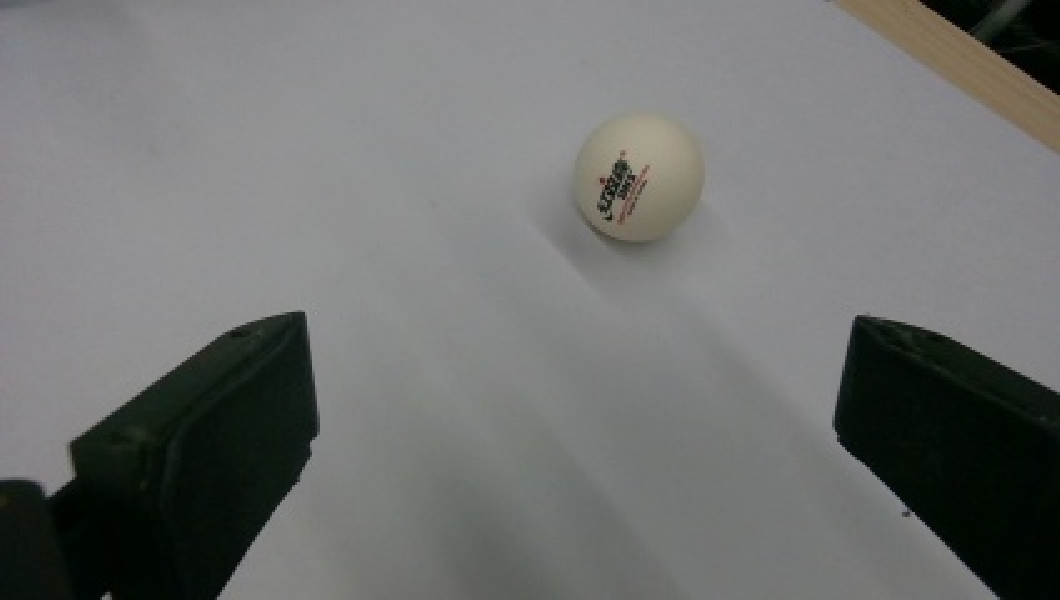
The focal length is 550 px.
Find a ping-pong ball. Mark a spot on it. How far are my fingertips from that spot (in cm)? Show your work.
Where the fingertips would meet: pixel (572, 331), depth: about 11.2 cm
Ping-pong ball: pixel (641, 166), depth: about 15.2 cm
Ahead = object depth - fingertip depth = 15.2 - 11.2 = 4.0 cm
Right of the fingertips: about 2.2 cm
Down from the fingertips: about -4.4 cm
Total distance = sqrt(ahead^2 + right^2 + down^2) = sqrt(4.0^2 + 2.2^2 + (-4.4)^2) = 6.3 cm
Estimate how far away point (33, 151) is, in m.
0.168
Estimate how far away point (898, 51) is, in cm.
25.6
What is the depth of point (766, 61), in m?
0.239
